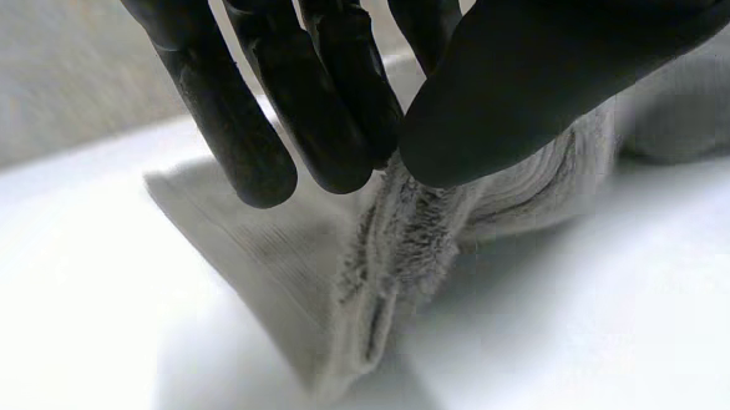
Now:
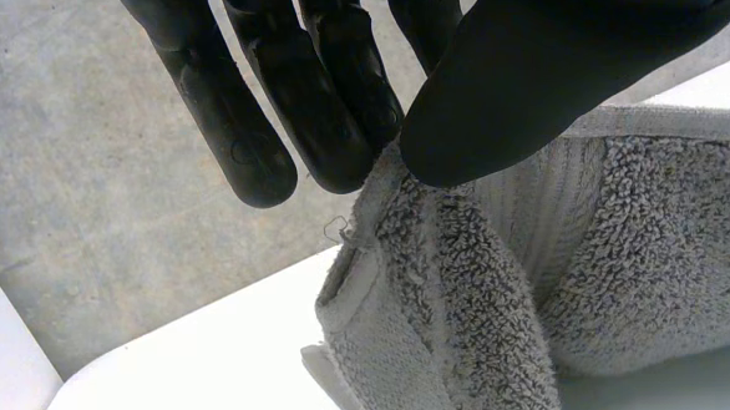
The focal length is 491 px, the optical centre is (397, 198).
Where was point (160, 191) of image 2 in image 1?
[11, 20]
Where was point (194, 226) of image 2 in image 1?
[54, 66]
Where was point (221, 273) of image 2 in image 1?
[85, 121]
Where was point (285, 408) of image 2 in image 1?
[118, 226]
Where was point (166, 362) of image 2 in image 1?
[12, 194]
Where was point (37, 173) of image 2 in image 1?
out of view
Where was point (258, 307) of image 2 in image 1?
[119, 154]
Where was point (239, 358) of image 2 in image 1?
[87, 191]
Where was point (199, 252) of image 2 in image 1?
[60, 95]
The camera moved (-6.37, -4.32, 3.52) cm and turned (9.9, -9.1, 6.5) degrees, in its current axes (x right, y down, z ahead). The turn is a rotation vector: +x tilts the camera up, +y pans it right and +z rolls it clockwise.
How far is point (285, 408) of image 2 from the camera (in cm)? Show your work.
Same point in image 1: (118, 226)
Lens distortion: small
Corrected for the turn = (118, 226) rotated by (-9.9, 9.1, -6.5) degrees = (216, 334)
Disparity in y = 334 - 408 = -74 px
Pixels from centre = 334 - 198 = 136 px
Depth = (focal length * move down - pixels from centre * move ahead) / disparity = (491 * (-4.32) - 136 * 3.52) / (-74) = (-2121.12 - 478.72) / (-74) = -2599.84 / (-74) = 35.1 cm
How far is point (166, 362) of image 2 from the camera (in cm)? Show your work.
Same point in image 1: (12, 194)
Lens distortion: small
Corrected for the turn = (12, 194) rotated by (-9.9, 9.1, -6.5) degrees = (125, 312)
Disparity in y = 312 - 362 = -50 px
Pixels from centre = 312 - 198 = 114 px
Depth = (focal length * move down - pixels from centre * move ahead) / disparity = (491 * (-4.32) - 114 * 3.52) / (-50) = (-2121.12 - 401.28) / (-50) = -2522.4 / (-50) = 50.4 cm
